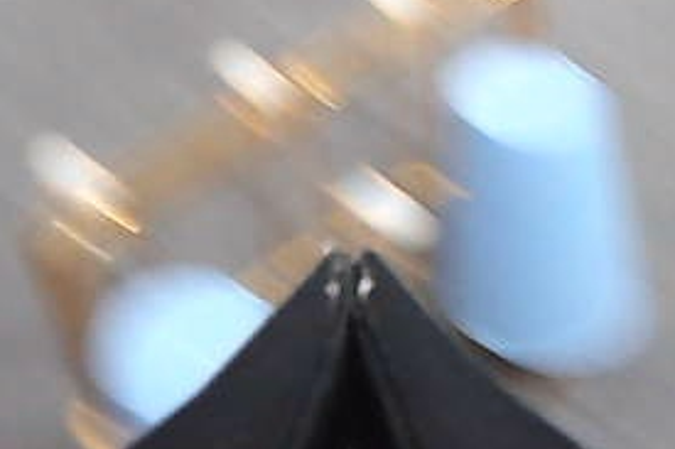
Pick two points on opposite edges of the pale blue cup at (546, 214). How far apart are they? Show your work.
Real span: about 14.3 cm
Opposite edges: (546, 47), (546, 371)
Span in the image = 371 - 47 = 324 px
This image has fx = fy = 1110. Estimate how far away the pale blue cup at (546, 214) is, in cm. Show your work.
Depth = focal length * real span / span in the image = 1110 * 14.3 / 324 = 49.0 cm
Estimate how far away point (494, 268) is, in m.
0.462
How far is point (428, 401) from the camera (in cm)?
9.3
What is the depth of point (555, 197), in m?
0.433
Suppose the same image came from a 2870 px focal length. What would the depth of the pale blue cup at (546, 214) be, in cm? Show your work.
Depth = focal length * real span / span in the image = 2870 * 14.3 / 324 = 126.7 cm
